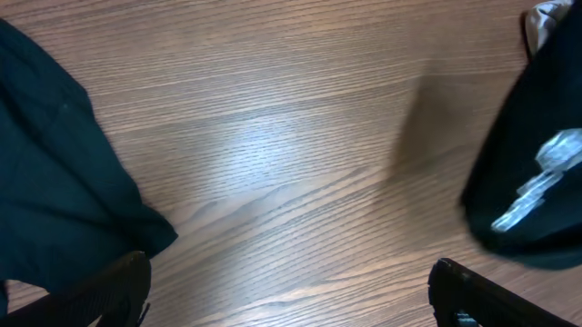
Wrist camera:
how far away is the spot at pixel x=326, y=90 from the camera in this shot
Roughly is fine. about 0.36m
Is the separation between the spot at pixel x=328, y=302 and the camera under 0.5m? yes
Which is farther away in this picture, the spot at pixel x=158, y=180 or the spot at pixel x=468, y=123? the spot at pixel x=468, y=123
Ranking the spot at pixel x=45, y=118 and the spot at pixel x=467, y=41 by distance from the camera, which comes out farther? the spot at pixel x=467, y=41
